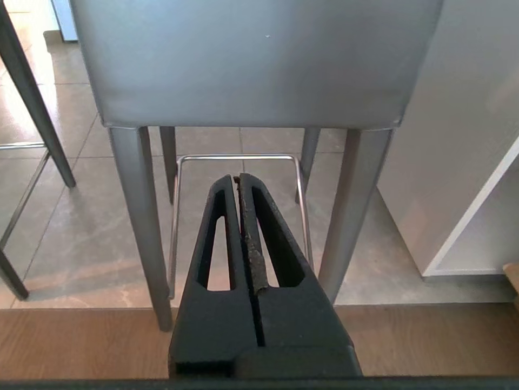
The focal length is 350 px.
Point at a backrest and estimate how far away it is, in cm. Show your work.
Pixel: (200, 63)
Endpoints: (86, 64), (420, 64)
Apparent size = 420 - 86 = 334 px
True size ≈ 37.7 cm
Distance = focal length · true size / apparent size = 350 · 37.7 / 334 = 39.5 cm
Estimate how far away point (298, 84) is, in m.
0.402
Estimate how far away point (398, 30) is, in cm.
35.5
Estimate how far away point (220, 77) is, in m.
0.401
